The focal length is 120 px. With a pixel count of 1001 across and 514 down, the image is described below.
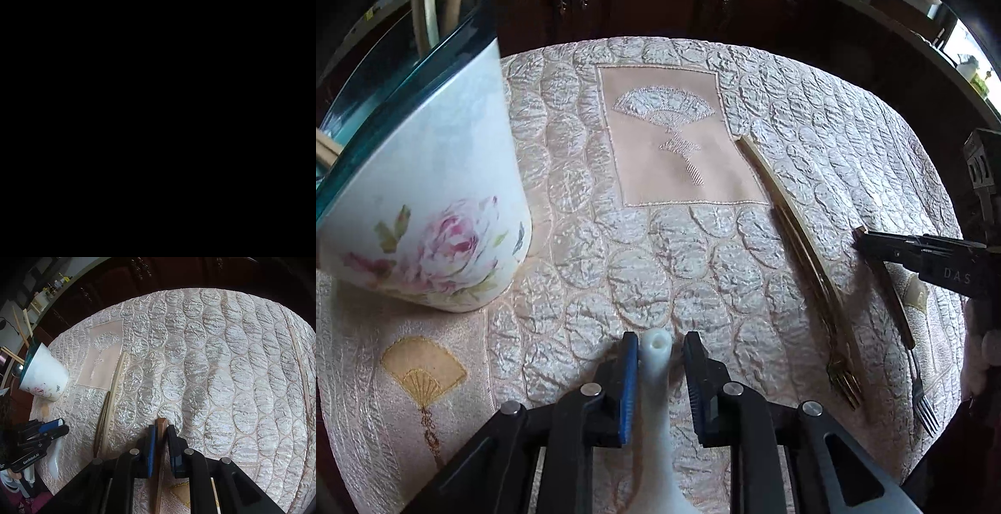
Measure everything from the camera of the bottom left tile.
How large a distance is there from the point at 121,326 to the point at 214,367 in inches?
6.57

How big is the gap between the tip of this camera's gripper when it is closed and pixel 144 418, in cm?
2.3

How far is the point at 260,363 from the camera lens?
110 mm

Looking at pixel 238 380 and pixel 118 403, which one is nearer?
pixel 238 380

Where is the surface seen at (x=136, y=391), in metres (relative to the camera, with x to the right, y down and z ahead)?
(-0.029, -0.006, 0.150)

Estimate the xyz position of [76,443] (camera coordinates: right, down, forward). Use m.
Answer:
(-0.133, 0.075, 0.149)

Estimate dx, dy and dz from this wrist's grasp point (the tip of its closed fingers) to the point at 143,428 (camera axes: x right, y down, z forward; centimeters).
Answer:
(-2.0, -0.1, 0.1)

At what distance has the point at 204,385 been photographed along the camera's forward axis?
0.128m

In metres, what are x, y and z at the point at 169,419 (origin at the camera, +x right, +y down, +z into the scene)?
(0.010, 0.024, 0.126)

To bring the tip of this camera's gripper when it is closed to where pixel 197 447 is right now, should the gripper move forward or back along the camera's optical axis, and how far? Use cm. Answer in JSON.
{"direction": "back", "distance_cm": 2.4}

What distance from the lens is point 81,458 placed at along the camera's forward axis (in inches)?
5.40

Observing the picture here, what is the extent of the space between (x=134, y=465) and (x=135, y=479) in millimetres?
61

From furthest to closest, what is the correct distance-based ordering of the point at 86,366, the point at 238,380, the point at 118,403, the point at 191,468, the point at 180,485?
the point at 86,366
the point at 118,403
the point at 238,380
the point at 180,485
the point at 191,468

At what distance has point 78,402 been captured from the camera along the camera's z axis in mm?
178

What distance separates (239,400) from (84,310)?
1.065m

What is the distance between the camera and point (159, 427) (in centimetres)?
12.1

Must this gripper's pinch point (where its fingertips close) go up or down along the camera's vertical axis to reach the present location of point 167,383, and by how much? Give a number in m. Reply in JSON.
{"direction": "up", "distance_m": 0.051}

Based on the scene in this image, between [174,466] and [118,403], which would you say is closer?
[174,466]

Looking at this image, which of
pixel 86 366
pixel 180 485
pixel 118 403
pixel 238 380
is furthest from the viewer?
pixel 86 366

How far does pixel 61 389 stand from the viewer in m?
0.210

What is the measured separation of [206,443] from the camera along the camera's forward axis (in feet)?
0.342

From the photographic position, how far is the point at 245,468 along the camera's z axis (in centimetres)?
8.0

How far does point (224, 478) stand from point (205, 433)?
0.059 m

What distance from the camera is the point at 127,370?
168mm

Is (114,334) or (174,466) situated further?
(114,334)

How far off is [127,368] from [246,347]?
0.555 feet

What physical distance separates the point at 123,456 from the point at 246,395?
0.132 m
